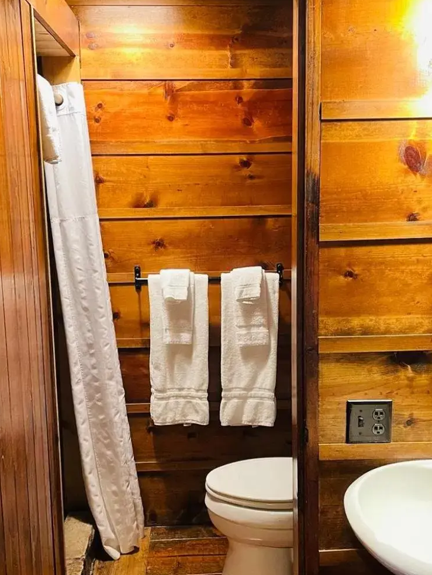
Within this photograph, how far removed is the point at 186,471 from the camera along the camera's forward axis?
2693 mm

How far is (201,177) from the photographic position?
8.25 ft

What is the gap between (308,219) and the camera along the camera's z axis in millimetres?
1397

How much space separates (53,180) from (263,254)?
941 millimetres

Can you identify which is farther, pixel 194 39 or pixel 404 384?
pixel 194 39

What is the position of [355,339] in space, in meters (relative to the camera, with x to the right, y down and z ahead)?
(0.35, 0.13, 1.45)

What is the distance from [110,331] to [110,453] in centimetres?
51

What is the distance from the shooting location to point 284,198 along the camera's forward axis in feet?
8.28

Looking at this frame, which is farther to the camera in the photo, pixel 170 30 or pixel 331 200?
pixel 170 30

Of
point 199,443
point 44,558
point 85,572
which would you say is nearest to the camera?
point 44,558

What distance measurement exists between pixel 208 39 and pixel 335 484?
185 centimetres

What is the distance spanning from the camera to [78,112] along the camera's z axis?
2.25 meters

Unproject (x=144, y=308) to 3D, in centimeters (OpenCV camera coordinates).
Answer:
(-32, 9, 258)

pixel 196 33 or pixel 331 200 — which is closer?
pixel 331 200

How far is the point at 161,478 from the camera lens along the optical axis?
106 inches

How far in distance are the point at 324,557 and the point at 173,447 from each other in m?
1.27

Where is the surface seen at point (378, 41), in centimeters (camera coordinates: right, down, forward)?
(39, -58, 137)

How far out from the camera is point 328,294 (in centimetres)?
144

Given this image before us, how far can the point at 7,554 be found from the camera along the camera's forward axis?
0.99m

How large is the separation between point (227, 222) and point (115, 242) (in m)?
0.50

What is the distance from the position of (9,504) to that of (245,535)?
1.29 metres

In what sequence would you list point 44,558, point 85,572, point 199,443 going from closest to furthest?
point 44,558
point 85,572
point 199,443

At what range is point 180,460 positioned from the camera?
2678 millimetres
